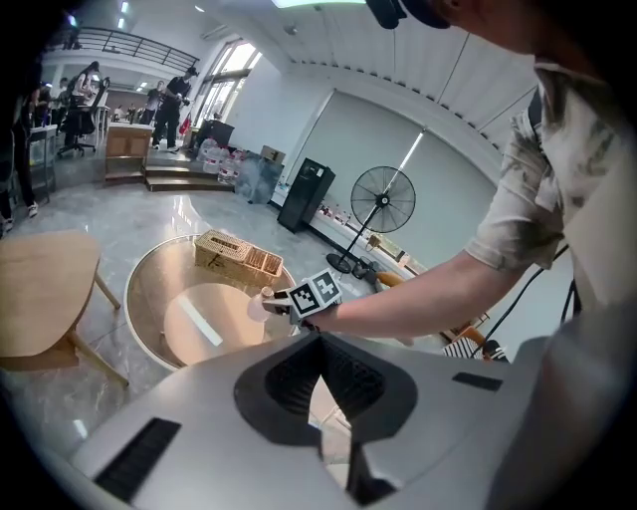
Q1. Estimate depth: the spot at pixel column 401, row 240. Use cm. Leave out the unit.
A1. 237.2

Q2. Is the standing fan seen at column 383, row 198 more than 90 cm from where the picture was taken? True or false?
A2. True.

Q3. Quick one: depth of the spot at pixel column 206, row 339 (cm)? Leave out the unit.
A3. 49.7

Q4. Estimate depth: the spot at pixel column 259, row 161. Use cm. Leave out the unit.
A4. 216.9

